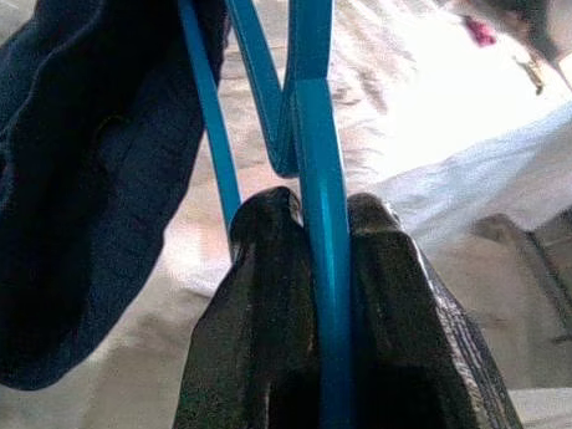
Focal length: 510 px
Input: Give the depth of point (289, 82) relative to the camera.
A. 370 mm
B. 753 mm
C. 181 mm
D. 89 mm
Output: D
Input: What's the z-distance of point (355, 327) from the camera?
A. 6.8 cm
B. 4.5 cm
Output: A
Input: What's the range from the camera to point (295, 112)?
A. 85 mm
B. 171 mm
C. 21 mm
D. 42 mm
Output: A
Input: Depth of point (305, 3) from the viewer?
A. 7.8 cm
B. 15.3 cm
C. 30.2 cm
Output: A
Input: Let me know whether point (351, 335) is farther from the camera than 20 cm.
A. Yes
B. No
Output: B
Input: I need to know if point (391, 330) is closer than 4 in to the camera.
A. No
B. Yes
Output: B
